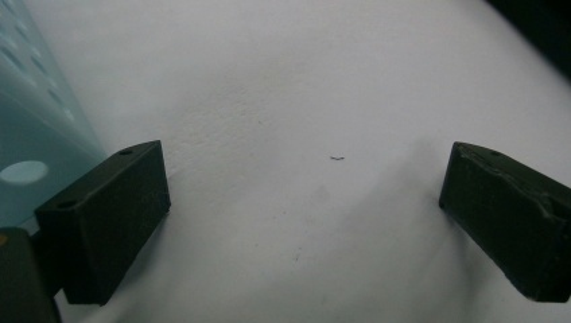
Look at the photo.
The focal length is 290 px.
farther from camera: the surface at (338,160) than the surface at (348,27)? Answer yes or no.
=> No.
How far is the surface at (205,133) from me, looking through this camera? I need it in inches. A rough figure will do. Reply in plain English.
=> The depth at the surface at (205,133) is 4 in.
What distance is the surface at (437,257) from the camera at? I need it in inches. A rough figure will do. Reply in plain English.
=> The picture puts the surface at (437,257) at a depth of 4 in.
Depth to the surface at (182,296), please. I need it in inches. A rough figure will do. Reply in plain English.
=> In this image, the depth of the surface at (182,296) is roughly 3 in.
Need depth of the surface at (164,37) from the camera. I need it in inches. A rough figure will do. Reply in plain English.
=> The depth at the surface at (164,37) is 5 in.
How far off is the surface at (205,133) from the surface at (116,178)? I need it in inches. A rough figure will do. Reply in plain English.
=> Measured in 3D, the distance from the surface at (116,178) to the surface at (205,133) is 2 in.
